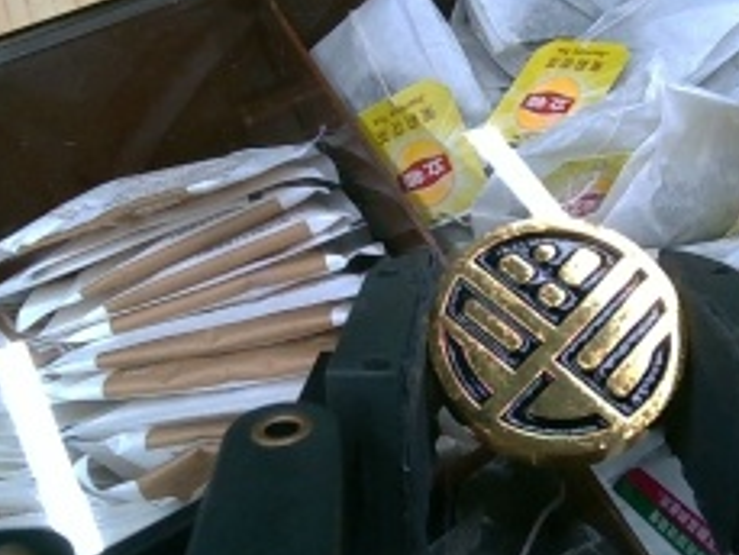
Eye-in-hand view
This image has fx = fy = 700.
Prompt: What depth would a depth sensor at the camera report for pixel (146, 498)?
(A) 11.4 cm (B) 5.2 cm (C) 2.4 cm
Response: A

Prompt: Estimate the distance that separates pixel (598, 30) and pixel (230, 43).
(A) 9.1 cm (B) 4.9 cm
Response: A

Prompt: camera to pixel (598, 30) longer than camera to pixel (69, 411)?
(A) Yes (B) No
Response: A

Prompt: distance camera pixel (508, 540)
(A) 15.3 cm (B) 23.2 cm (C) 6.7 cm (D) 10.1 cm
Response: D

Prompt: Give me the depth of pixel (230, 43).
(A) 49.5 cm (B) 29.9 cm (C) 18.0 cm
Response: C

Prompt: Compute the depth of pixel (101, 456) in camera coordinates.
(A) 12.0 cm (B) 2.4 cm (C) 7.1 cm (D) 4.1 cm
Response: A

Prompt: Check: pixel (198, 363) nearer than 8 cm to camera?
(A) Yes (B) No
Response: B

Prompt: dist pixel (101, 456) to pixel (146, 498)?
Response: 1.1 cm

